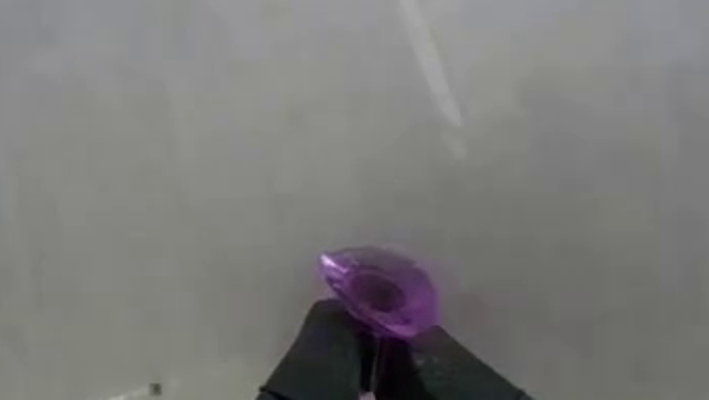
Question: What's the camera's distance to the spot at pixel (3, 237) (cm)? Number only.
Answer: 12.7

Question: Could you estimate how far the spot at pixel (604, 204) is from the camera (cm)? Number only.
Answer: 9.7

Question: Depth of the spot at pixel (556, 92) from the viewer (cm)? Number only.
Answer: 9.8

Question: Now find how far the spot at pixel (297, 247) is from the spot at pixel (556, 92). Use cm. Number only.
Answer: 4.6

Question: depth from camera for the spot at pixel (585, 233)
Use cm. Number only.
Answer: 9.8

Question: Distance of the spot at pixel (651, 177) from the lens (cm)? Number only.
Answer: 9.5

